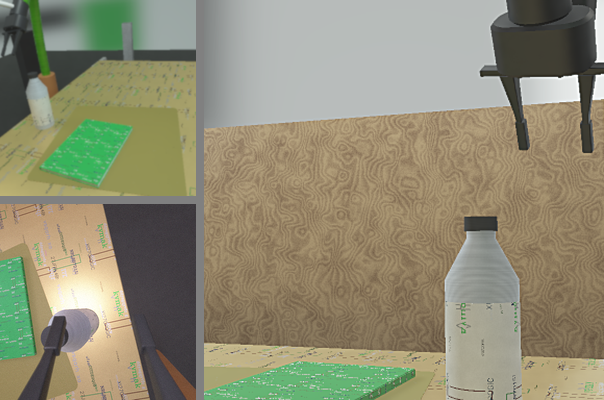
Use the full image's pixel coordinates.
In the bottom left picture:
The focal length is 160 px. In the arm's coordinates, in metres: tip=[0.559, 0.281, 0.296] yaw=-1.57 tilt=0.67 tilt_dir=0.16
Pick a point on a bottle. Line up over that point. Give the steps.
Bottle: pixel (75, 328)
Going straight down, the gripper lands at: (111, 310)
Gap right in the image ≈ -0.044 m
Gap up in the image ≈ -0.020 m
Image right, in the arm's axes = (cos(yaw), sin(yaw)) = (cos(-1.57), sin(-1.57)) = (0.001, -1.000)
Image up, in the arm's axes = (-sin(yaw), cos(yaw)) = (1.000, 0.001)
Move = gap right × image right + gap up × image up = -0.044 × (0.001, -1.000) + (-0.020) × (1.000, 0.001) = (-0.020, 0.044) m
Target = tip + move = (0.559, 0.281) + (-0.020, 0.044) = (0.539, 0.325) m
Length of the move = √((-0.020)² + 0.044²) = 0.048 m
Lined up before the move (within 0.02 m)? 0.048 ≥ 0.02, so no
